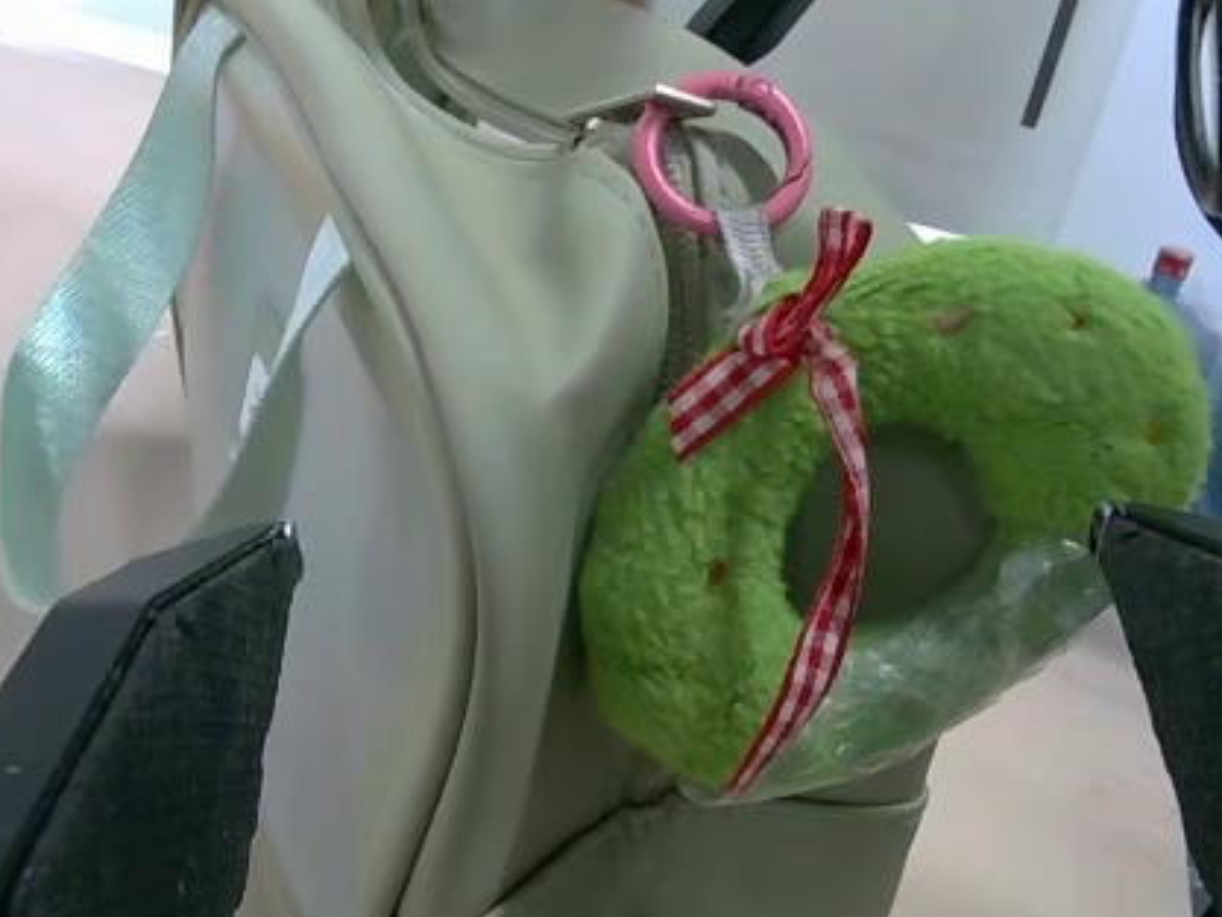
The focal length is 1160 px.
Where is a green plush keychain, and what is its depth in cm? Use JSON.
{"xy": [1024, 382], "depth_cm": 12.7}
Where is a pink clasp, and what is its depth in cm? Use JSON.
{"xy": [745, 89], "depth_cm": 16.0}
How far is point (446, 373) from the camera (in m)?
0.130
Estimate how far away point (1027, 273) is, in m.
0.129
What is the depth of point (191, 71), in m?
0.201
